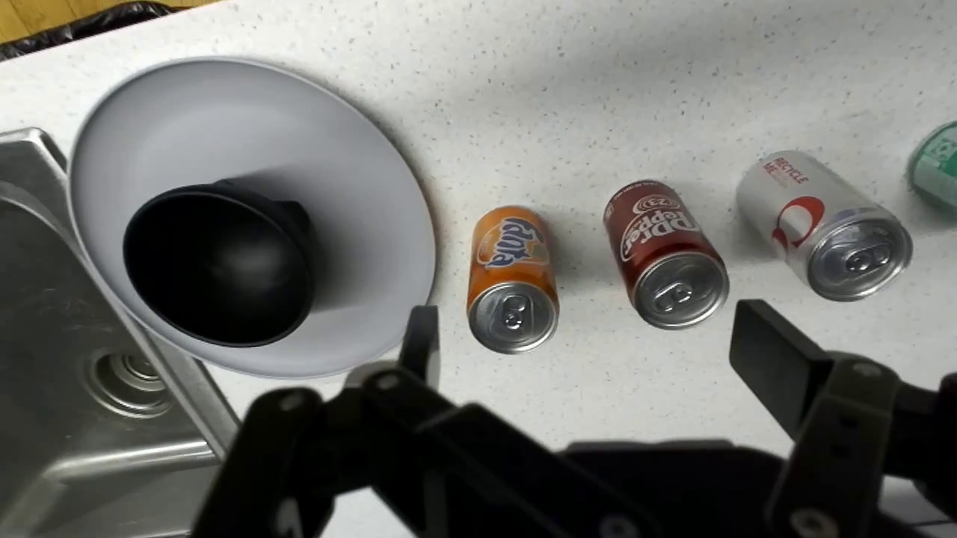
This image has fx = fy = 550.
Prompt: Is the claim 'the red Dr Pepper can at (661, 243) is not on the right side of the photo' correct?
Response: no

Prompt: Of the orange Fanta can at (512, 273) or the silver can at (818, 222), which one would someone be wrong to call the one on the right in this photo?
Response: the orange Fanta can

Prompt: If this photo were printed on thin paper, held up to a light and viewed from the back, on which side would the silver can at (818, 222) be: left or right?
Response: left

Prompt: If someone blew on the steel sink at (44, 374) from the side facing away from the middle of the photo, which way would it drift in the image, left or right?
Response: right

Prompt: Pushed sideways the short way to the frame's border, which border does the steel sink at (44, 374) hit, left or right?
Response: left

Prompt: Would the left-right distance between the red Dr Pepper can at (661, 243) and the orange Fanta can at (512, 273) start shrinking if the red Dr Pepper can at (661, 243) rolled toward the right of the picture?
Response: no

